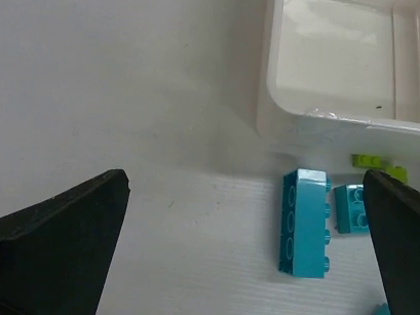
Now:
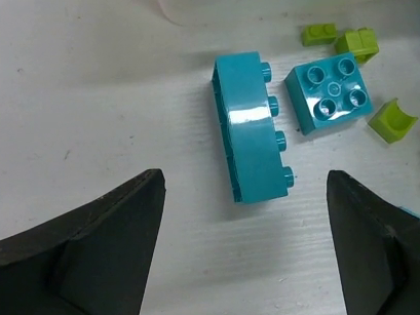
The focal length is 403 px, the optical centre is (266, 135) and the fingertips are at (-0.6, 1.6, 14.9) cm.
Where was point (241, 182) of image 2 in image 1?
[294, 260]
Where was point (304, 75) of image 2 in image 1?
[351, 193]
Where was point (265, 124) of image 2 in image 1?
[319, 221]
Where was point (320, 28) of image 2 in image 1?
[370, 159]
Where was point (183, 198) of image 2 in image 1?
[243, 257]
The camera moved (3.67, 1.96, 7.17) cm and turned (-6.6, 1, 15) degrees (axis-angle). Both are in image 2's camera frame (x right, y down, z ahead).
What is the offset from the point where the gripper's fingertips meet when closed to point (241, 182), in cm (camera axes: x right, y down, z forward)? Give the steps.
In image 1: (294, 260)
Lens distortion: small
With the camera's turn undone = (294, 260) rotated by (6.6, -1, -15) degrees = (311, 201)
Shift in x = 311 - 241 = 70 px
Pixels from centre = 311 - 266 = 45 px
Depth = (focal length × move right - pixels from centre × move ahead) / shift = (403 × 3.67 - 45 × 7.17) / 70 = (1479.01 - 322.65) / 70 = 1156.36 / 70 = 16.5 cm
Right of the camera = (x - centre x) × depth / focal length = (241 - 266) × 16.5 / 403 = -1.0 cm
Down from the camera = (y - centre y) × depth / focal length = (182 - 135) × 16.5 / 403 = 1.9 cm
Offset = (right, down, depth) - fingertips = (-1.0, 1.9, 16.5) - (-0.6, 1.6, 14.9) = (-0.4, 0.3, 1.6) cm
If I closed now, would that point be between the fingertips? maybe
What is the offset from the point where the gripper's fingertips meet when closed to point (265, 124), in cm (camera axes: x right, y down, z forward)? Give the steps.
In image 1: (319, 221)
Lens distortion: small
With the camera's turn undone = (319, 221) rotated by (6.6, -1, -15) degrees = (325, 158)
Shift in x = 325 - 265 = 60 px
Pixels from centre = 325 - 266 = 59 px
Depth = (focal length × move right - pixels from centre × move ahead) / shift = (403 × 3.67 - 59 × 7.17) / 60 = (1479.01 - 423.03) / 60 = 1055.98 / 60 = 17.6 cm
Right of the camera = (x - centre x) × depth / focal length = (265 - 266) × 17.6 / 403 = 0.0 cm
Down from the camera = (y - centre y) × depth / focal length = (124 - 135) × 17.6 / 403 = -0.5 cm
Offset = (right, down, depth) - fingertips = (0.0, -0.5, 17.6) - (-0.6, 1.6, 14.9) = (0.6, -2.1, 2.7) cm
If I closed now, would that point be between the fingertips? no
